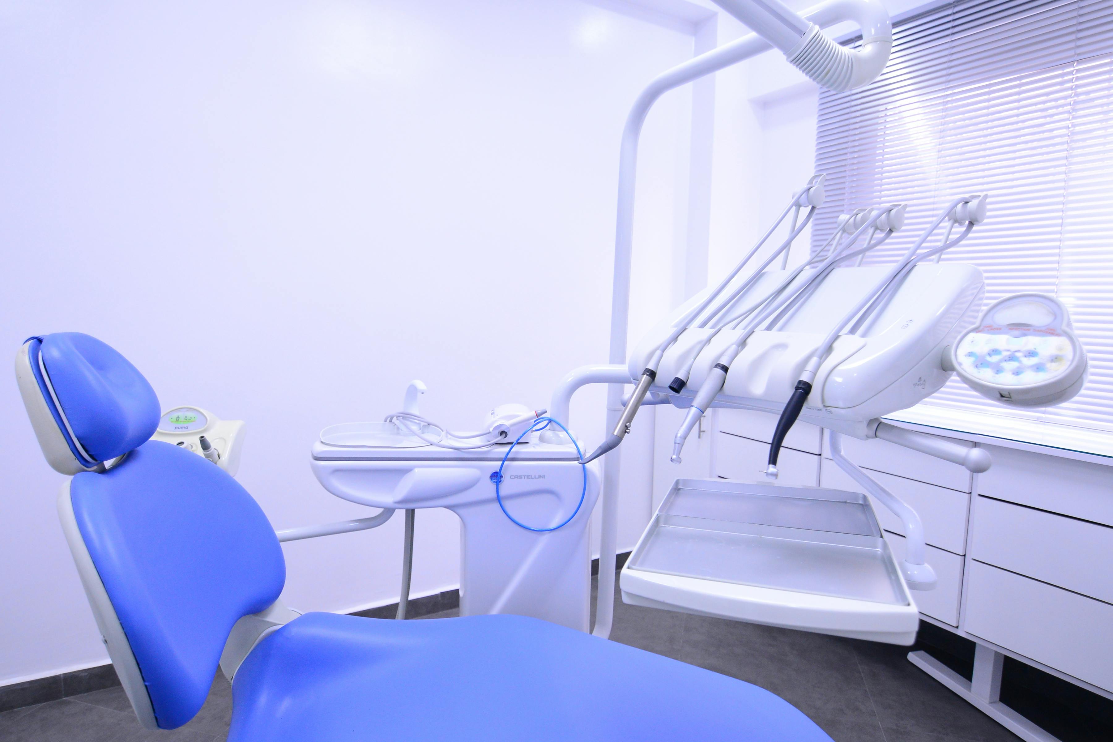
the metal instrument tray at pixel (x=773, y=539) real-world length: 0.35 meters.
